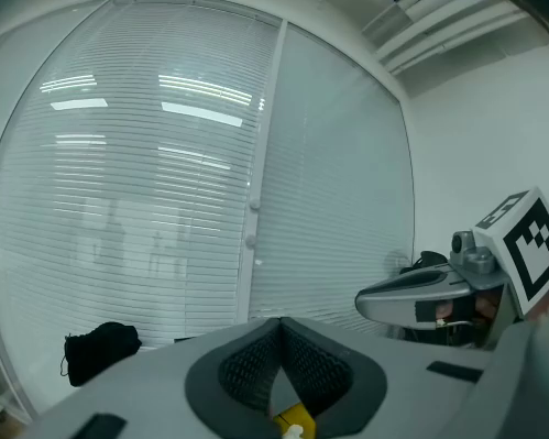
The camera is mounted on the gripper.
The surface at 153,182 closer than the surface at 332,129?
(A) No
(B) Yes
(B)
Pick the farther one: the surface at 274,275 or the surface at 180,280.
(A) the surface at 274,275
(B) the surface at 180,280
(A)
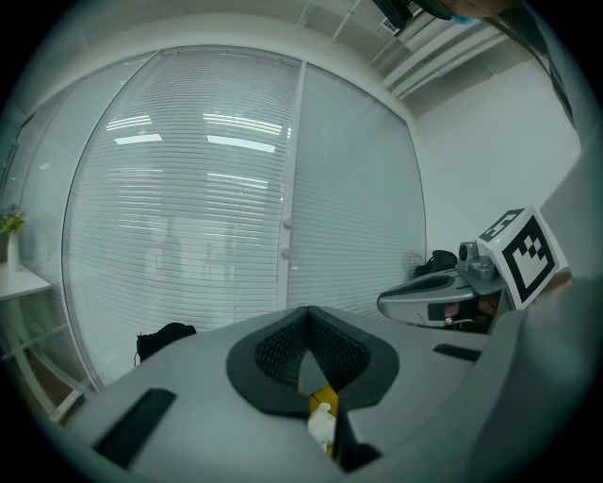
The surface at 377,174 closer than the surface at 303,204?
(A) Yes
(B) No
(B)
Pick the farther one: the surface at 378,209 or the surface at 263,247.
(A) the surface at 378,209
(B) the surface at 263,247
(A)
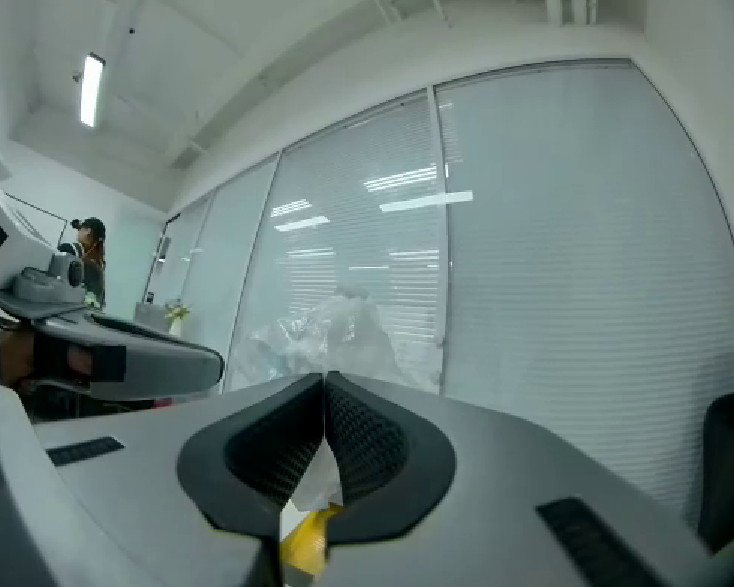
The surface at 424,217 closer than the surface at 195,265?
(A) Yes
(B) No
(A)
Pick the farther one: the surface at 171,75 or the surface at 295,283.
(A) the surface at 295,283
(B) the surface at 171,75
(B)
